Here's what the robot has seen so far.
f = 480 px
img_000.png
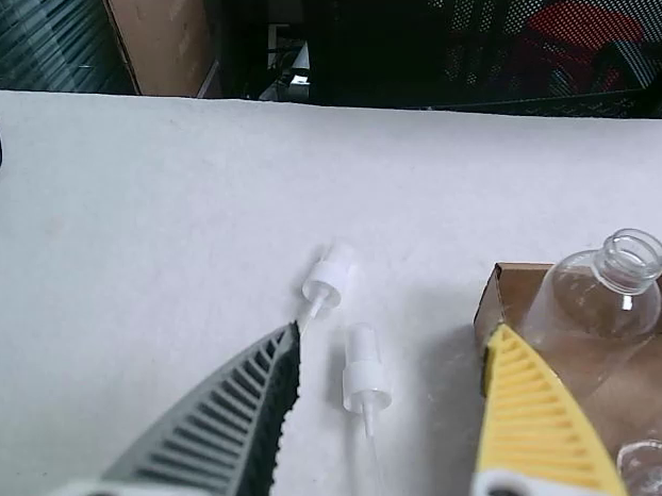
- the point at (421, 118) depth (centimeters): 38.0
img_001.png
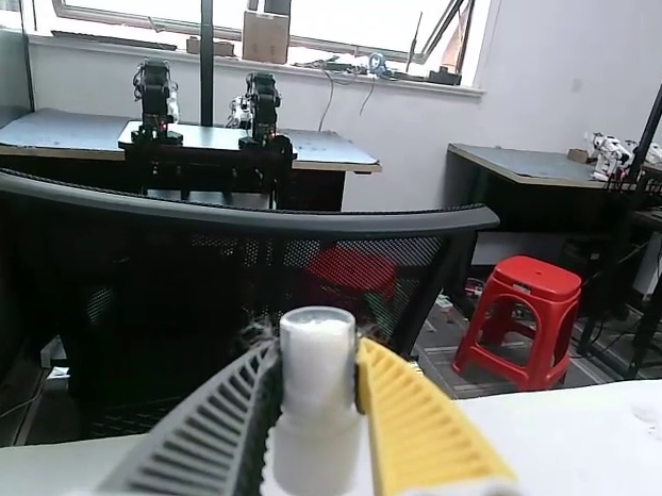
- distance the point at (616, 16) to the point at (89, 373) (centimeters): 219.2
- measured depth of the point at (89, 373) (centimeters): 52.9
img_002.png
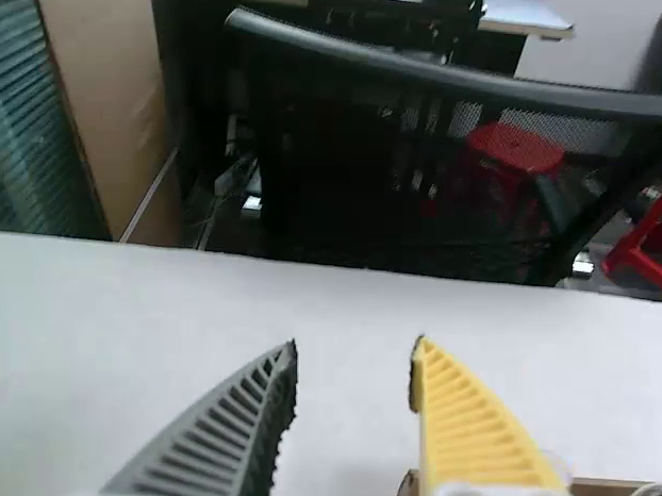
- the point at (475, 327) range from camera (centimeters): 39.9
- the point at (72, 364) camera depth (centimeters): 32.8
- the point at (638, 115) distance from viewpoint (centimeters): 39.2
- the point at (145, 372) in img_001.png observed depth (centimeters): 53.5
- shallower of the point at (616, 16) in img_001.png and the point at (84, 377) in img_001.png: point at (84, 377) in img_001.png
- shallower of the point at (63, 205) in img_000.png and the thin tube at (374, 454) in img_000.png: thin tube at (374, 454) in img_000.png
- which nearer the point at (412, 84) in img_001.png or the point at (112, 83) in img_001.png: point at (112, 83) in img_001.png
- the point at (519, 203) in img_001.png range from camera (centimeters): 186.7
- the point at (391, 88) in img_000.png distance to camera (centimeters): 57.9
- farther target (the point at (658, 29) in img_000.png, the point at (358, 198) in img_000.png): point at (658, 29) in img_000.png
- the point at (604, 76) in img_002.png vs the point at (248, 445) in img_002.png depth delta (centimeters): 150.3
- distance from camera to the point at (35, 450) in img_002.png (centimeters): 29.1
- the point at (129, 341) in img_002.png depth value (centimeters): 34.4
